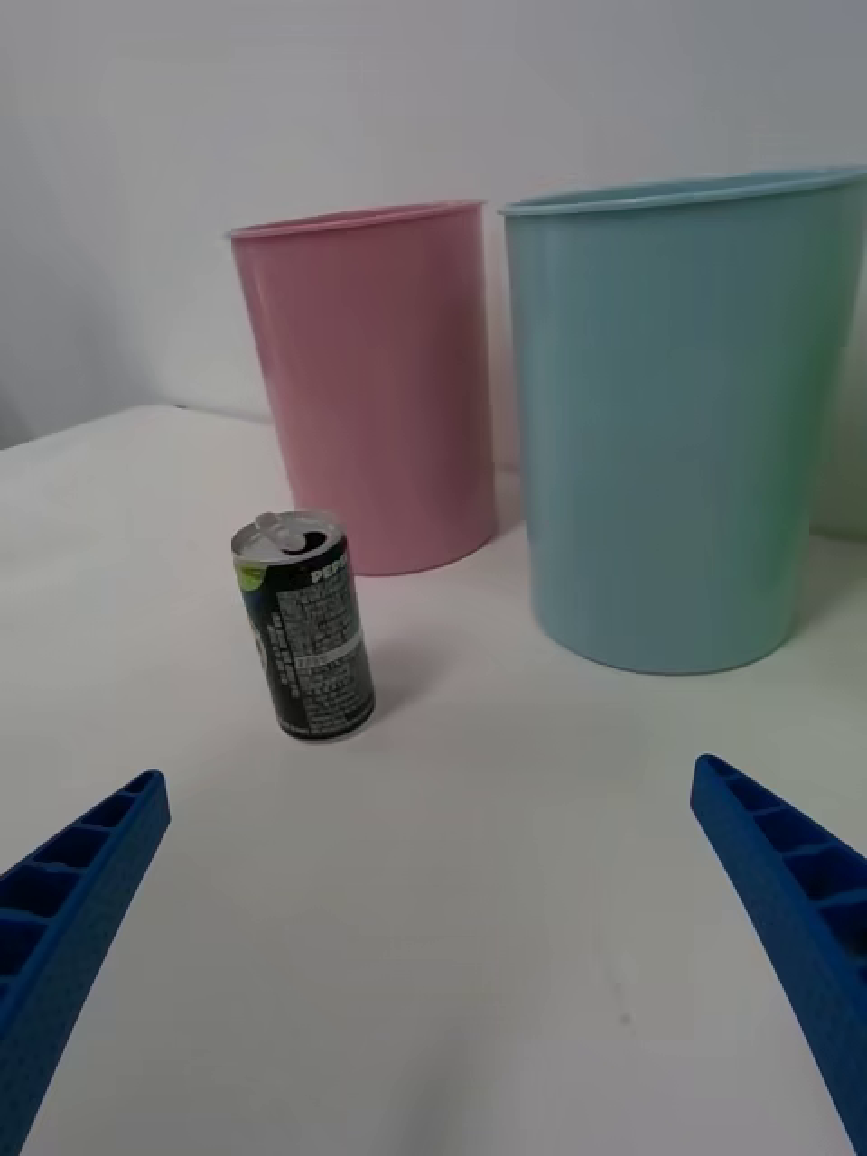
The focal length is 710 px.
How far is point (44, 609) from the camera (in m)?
0.506
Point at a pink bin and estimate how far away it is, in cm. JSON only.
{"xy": [372, 380], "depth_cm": 42.5}
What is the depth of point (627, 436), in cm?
30.9
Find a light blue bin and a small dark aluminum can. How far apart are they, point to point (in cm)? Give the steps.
Light blue bin: pixel (687, 416), depth ≈ 29.5 cm
Small dark aluminum can: pixel (304, 624), depth ≈ 31.7 cm
Gap in the image plane ≈ 18.5 cm
Depth gap = 31.7 - 29.5 = 2.2 cm
Total distance = √(gap in the image plane² + depth gap²) = √(18.5² + 2.2²) = 18.6 cm
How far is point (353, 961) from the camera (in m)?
0.250
